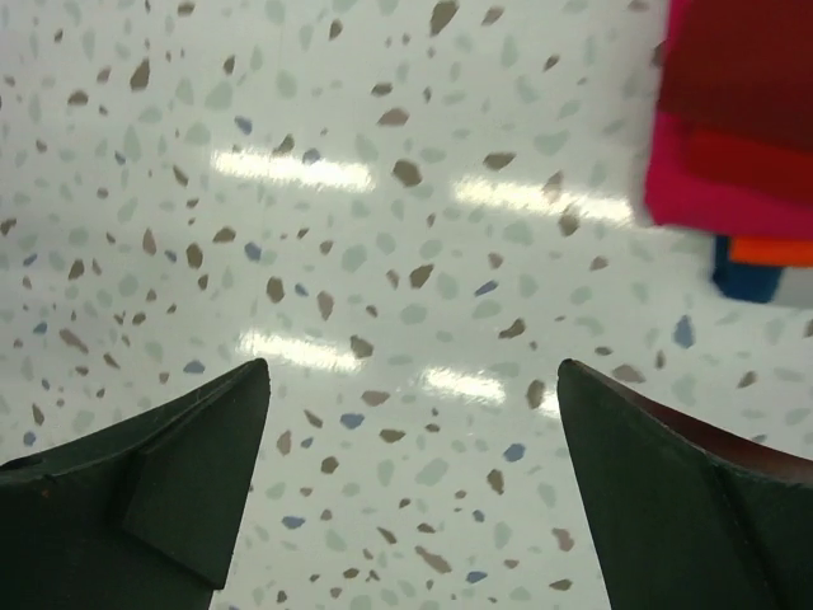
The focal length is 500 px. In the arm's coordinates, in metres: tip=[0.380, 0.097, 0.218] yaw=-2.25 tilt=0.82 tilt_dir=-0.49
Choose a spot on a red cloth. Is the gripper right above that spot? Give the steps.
Red cloth: at (738, 70)
Going straight down, the gripper lands at: (473, 317)
Offset right in the image ≈ 0.123 m
Offset up in the image ≈ 0.117 m
Image right, in the arm's axes = (cos(yaw), sin(yaw)) = (cos(-2.25), sin(-2.25)) = (-0.628, -0.778)
Image up, in the arm's axes = (-sin(yaw), cos(yaw)) = (0.778, -0.628)
Move = offset right × image right + offset up × image up = 0.123 × (-0.628, -0.778) + 0.117 × (0.778, -0.628) = (0.014, -0.169) m
New position = tip + move = (0.380, 0.097) + (0.014, -0.169) = (0.394, -0.072) m
Distance to move = √(0.014² + (-0.169)²) = 0.170 m
Lined up (within 0.02 m)? 0.170 ≥ 0.02, so no
